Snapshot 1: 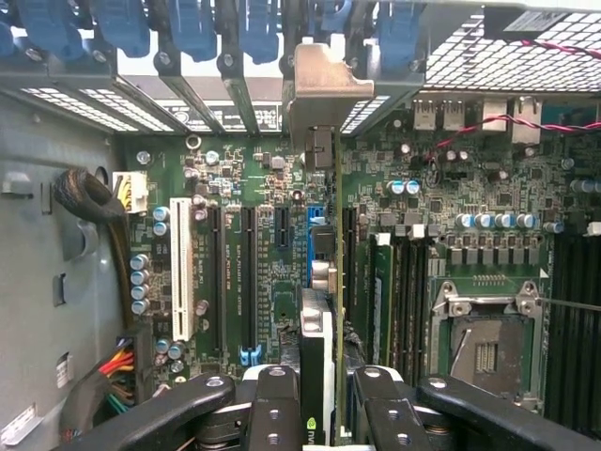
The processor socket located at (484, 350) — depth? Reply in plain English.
About 24.5 centimetres.
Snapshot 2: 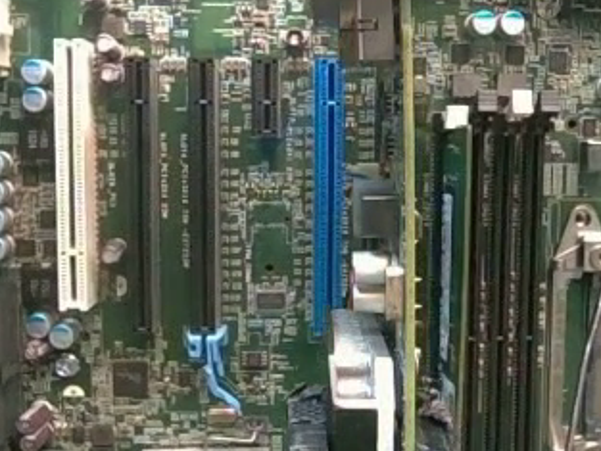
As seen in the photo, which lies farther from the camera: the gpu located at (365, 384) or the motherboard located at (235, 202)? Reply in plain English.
My answer is the motherboard.
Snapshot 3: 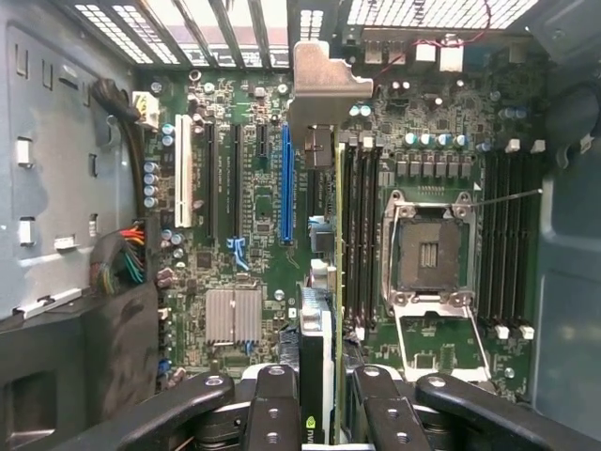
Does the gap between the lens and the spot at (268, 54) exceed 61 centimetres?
no
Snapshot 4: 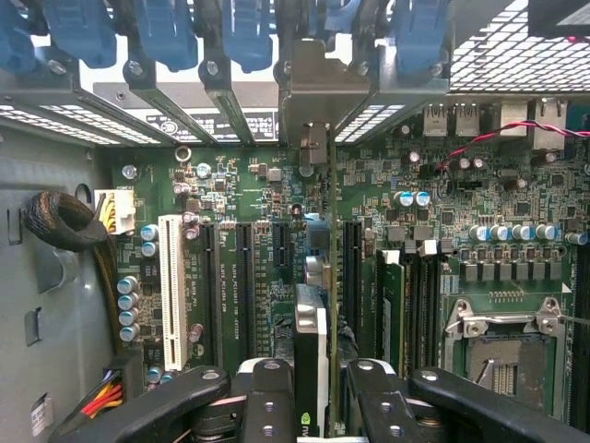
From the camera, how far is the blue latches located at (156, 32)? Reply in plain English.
Approximately 8.3 centimetres.
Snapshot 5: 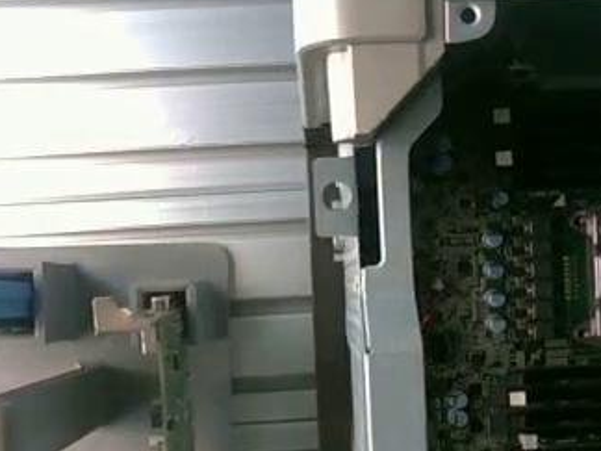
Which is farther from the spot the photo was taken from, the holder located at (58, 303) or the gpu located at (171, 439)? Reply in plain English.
Farther: the holder
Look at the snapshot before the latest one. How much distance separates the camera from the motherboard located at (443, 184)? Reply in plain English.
Looks like 21.2 centimetres.
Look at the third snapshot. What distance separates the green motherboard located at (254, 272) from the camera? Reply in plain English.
Somewhere near 30.2 centimetres.
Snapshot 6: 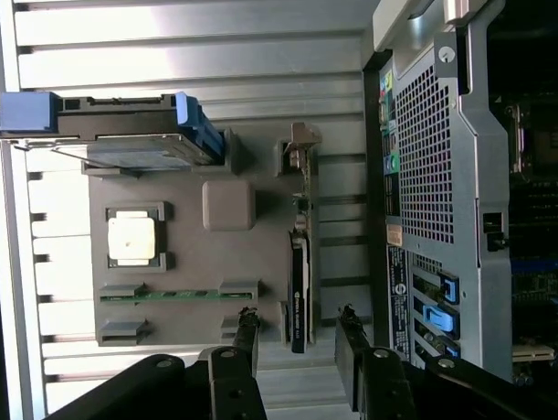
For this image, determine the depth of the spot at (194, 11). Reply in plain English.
34.6 centimetres, roughly.
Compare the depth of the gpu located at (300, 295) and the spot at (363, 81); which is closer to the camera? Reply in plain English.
The gpu located at (300, 295), it seems.
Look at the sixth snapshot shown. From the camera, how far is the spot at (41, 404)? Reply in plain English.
The camera is 35.3 centimetres from the spot at (41, 404).
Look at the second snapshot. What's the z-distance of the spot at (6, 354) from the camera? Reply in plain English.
Estimated at 24.4 centimetres.
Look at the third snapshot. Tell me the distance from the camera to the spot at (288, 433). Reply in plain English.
About 7.6 centimetres from the camera.
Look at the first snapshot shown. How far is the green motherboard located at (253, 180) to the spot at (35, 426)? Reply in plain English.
I'd say 16.0 centimetres.
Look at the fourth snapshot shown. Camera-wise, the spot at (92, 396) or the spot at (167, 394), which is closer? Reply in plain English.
That's the spot at (167, 394).
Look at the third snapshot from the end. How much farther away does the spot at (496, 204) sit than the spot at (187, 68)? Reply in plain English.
11.9 centimetres more distance.
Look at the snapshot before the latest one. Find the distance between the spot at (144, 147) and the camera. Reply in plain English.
Depth: 38.8 centimetres.
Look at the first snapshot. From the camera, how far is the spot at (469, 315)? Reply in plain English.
Close to 24.1 centimetres.
